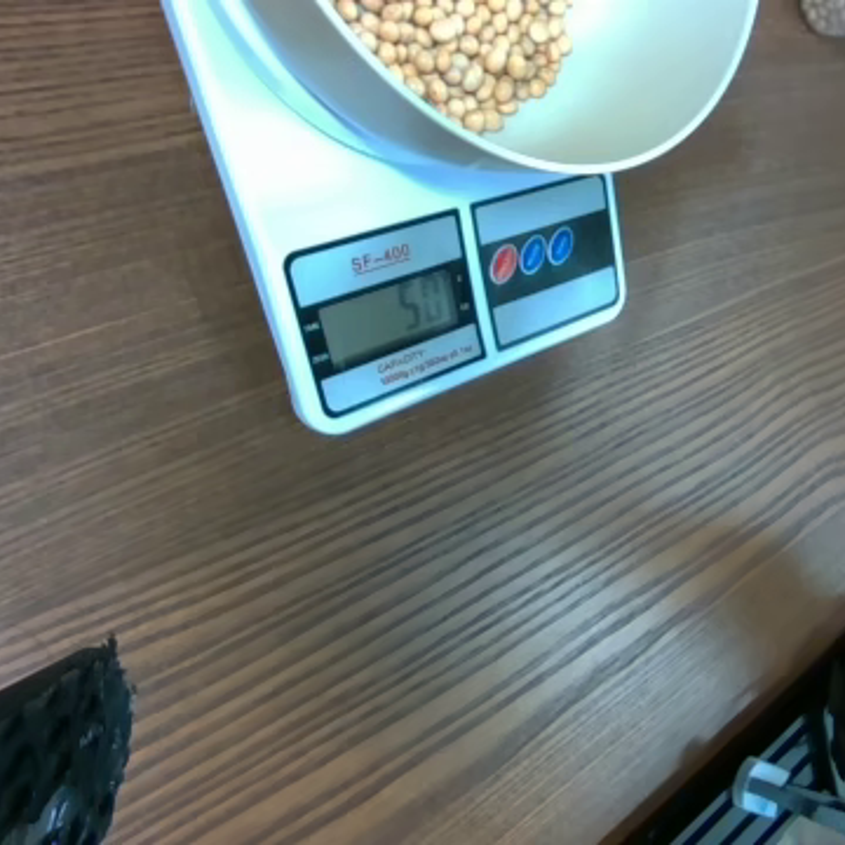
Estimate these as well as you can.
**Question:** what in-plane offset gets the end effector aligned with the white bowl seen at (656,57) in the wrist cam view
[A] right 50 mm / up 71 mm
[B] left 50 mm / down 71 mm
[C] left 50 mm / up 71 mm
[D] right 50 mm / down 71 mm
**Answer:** [A]

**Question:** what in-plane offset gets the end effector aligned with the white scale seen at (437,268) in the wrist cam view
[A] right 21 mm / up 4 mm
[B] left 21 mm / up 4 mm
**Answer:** [B]

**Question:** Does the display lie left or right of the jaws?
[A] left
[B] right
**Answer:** [A]

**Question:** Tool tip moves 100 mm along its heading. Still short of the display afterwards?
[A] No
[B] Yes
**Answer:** [B]

